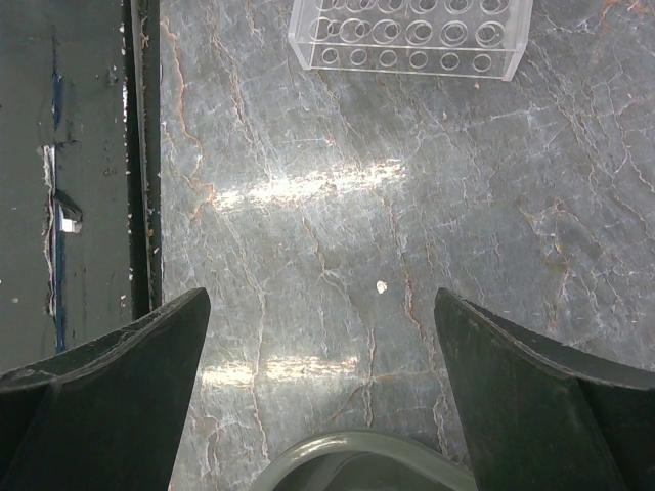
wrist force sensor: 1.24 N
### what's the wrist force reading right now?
The wrist force sensor reads 1.24 N.

### camera to the point at (583, 158) distance pls
roughly 23 cm

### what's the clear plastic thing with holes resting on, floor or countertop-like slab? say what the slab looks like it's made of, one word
Stone

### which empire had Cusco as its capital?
The Inca Empire

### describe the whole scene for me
A gripper with two dark fingers is over a grey, marble-look surface with brownish veins and bright light reflections. A clear plastic rack with round holes sits at the top edge, and the rim of a grey-green rounded object shows at the bottom. A dark, scuffed strip runs down the left side.

### Depth check: which is nearer the camera, the rack at (409, 36) or the point at (98, 118)?
the rack at (409, 36)

### What is the distance between the camera and the point at (487, 259)?
roughly 23 cm

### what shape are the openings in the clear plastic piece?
The openings are round.

